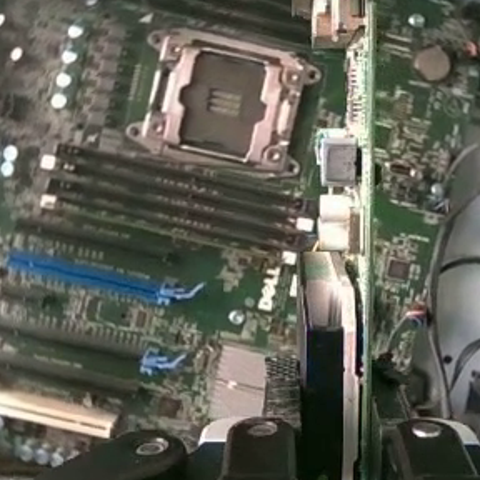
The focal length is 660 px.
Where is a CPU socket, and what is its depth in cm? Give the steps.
Pixel: (224, 105)
Opposite edges: (152, 87), (295, 119)
Apparent span = sqrt((295 - 152)**2 + (119 - 87)**2) = 147 px
Physical span ~ 8.5 cm
Distance from the camera = focal length * physical span / apparent span = 660 * 8.5 / 147 = 38.2 cm
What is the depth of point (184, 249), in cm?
38.4
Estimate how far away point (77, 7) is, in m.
0.382
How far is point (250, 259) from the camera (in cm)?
38.6
